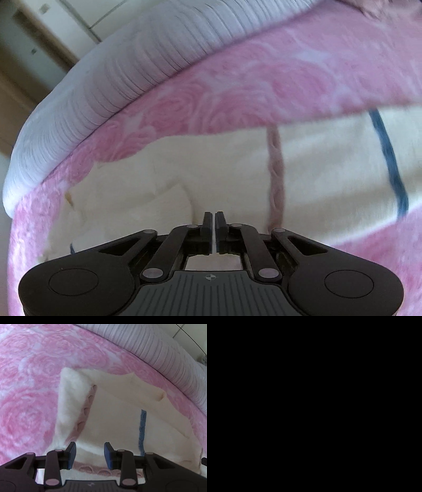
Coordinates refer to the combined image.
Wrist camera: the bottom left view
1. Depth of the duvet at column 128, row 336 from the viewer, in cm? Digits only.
44.8
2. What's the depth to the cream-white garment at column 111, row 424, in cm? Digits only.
25.7
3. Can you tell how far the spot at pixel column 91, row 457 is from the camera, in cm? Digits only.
20.1
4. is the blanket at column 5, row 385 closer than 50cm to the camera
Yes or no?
yes
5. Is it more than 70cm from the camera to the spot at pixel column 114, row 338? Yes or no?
no
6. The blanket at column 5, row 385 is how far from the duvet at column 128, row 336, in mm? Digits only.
444
